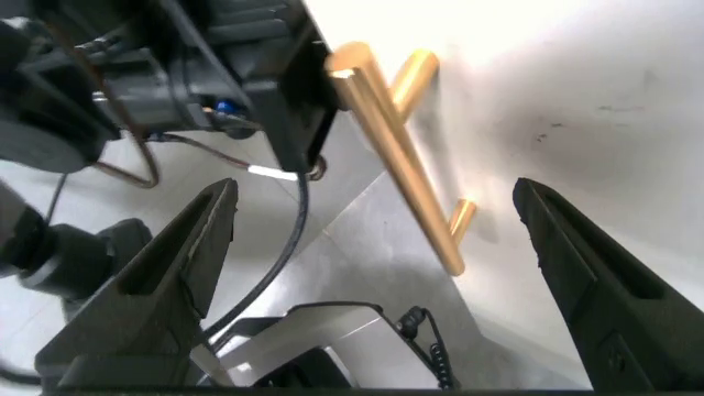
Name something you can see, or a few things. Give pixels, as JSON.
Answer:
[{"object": "gold bar handle", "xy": [402, 154]}]

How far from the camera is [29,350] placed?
65.0 centimetres

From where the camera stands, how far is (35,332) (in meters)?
0.65
